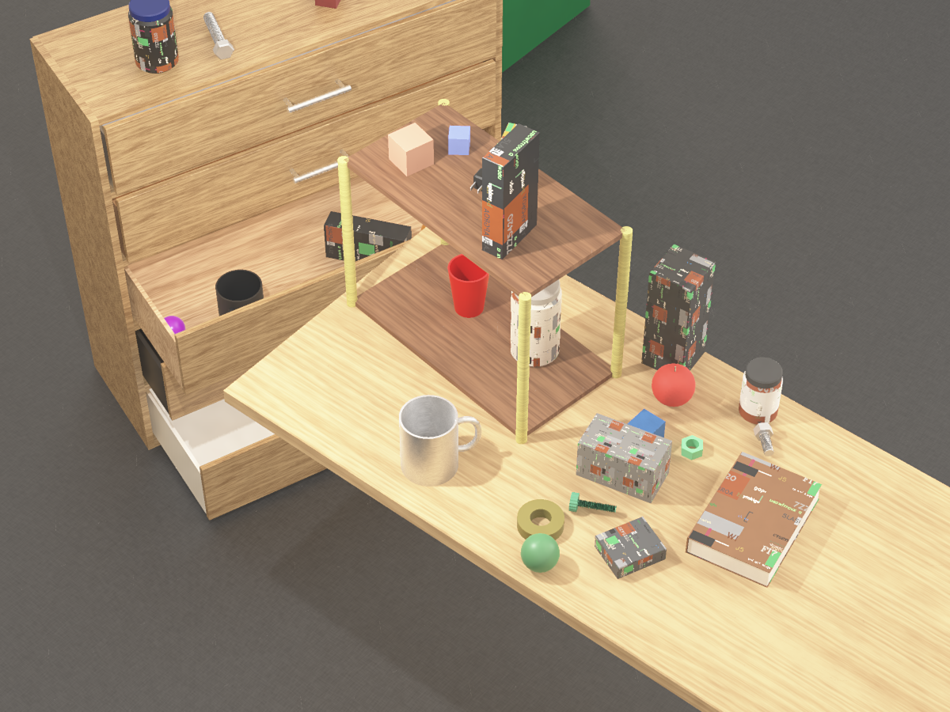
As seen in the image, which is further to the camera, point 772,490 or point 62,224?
point 62,224

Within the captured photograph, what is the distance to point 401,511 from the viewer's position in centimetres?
299.7

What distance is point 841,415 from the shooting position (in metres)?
4.076

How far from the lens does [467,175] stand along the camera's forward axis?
303.5cm

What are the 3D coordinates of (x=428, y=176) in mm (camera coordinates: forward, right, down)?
(3032, -70, -272)

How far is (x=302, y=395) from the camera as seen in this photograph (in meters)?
3.141

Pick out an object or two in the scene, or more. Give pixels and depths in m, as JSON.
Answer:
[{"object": "cube", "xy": [411, 149], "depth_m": 3.001}, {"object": "block", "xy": [459, 140], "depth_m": 3.047}]

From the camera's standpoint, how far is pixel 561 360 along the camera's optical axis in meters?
3.180

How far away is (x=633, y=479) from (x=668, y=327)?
10.62 inches

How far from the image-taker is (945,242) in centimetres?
443.6

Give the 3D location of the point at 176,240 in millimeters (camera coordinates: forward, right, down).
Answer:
(3668, -547, -212)

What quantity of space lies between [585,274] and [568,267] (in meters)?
1.475

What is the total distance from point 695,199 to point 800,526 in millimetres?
1699

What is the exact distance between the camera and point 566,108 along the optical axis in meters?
4.760

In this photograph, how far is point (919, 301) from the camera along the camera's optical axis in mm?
4308

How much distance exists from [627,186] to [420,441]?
1.759 metres

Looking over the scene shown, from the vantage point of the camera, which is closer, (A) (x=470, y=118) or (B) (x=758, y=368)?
(B) (x=758, y=368)

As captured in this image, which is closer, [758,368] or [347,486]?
[758,368]
